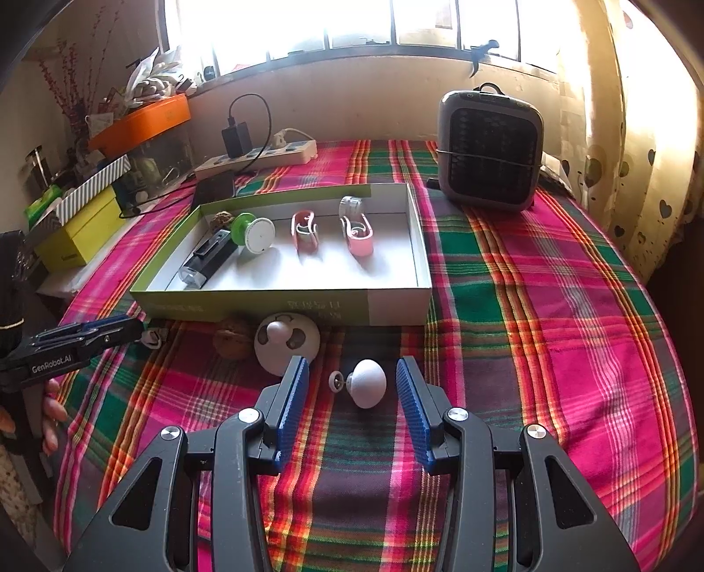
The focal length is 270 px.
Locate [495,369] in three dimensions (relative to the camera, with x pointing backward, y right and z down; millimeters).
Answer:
(-145, 90, 46)

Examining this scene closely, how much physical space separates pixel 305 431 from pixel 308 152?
1.445ft

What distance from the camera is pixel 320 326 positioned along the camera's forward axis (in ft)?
0.595

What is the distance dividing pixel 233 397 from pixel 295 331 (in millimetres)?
59

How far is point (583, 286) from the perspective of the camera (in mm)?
180

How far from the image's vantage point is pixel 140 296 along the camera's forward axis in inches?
7.03

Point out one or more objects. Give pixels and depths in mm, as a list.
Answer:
- round white fan-like disc (286, 341): 153 mm
- grey heater (491, 148): 219 mm
- green-and-white spool (253, 231): 228 mm
- shallow green box (282, 306): 168 mm
- small white mushroom-shaped knob (368, 383): 128 mm

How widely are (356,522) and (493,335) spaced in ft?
0.462

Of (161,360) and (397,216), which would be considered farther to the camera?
(397,216)

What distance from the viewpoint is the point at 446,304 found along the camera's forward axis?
0.599 ft

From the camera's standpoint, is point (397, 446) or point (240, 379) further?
point (240, 379)

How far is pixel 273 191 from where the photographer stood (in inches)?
13.77

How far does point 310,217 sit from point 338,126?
40.4cm

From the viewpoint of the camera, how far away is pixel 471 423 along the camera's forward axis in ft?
0.236

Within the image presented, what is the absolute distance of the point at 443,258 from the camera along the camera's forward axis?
0.723ft

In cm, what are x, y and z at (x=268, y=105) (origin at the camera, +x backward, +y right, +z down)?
(-48.7, -18.7, -43.4)

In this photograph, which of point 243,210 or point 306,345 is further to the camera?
point 243,210

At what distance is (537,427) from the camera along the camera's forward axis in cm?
6.4
